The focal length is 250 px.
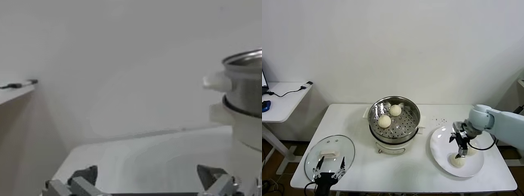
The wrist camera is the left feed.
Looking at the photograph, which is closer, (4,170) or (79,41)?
(79,41)

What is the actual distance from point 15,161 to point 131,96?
44.5 cm

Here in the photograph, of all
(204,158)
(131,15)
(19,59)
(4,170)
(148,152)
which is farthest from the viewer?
(4,170)

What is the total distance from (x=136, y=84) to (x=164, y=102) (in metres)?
0.10

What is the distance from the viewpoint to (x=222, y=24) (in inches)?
25.93

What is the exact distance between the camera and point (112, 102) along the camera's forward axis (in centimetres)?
73.7

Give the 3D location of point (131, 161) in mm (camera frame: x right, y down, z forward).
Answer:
(2, 154, 599)

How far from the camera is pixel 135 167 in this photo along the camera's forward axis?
0.57 m

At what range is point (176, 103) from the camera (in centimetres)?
71.8

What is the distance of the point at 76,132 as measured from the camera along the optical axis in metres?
0.77

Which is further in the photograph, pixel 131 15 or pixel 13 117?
pixel 13 117

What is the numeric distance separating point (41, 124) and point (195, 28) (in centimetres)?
53.8

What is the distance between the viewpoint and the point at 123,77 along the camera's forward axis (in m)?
0.72

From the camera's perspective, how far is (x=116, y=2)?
67.5cm

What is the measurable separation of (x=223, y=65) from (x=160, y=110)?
33.6cm

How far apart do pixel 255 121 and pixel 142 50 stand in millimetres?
408

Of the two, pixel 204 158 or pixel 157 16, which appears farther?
pixel 157 16

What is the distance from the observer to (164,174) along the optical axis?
517 millimetres

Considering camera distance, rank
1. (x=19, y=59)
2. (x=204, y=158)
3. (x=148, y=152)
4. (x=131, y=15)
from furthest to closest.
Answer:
(x=19, y=59) > (x=131, y=15) > (x=148, y=152) > (x=204, y=158)

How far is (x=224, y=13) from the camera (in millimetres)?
653

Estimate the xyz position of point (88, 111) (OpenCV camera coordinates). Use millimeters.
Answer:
(-127, 43, 751)

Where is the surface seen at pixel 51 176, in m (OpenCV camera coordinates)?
(-0.263, 0.262, 0.813)

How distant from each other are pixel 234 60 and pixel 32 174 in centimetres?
71.1
